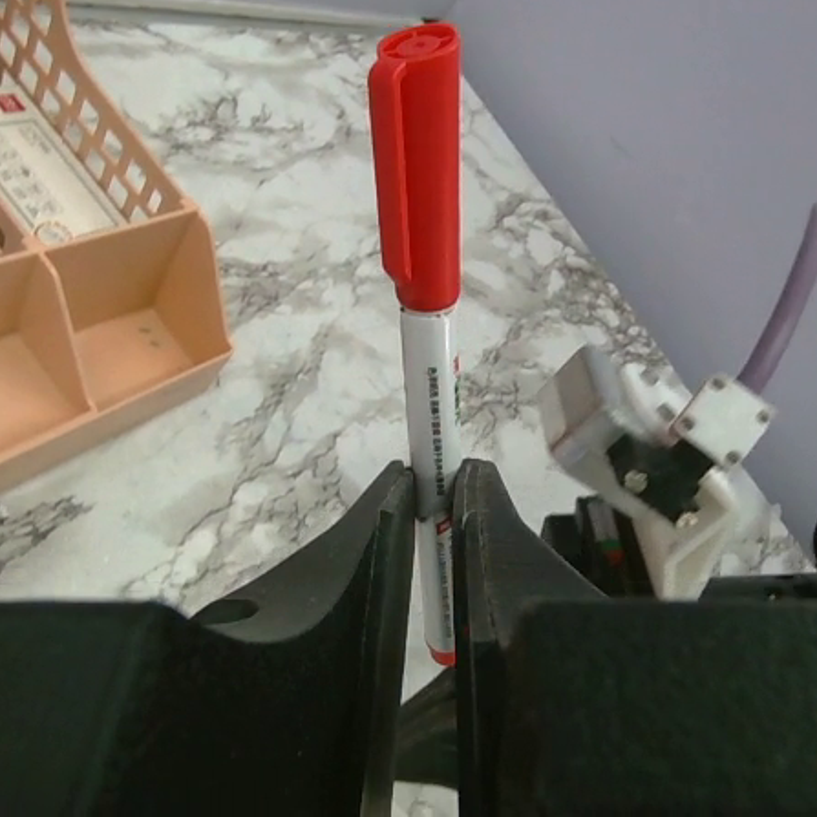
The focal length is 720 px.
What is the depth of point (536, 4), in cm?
75.1
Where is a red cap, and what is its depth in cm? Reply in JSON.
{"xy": [413, 84], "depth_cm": 9.7}
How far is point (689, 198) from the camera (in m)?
0.715
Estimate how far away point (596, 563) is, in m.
0.228
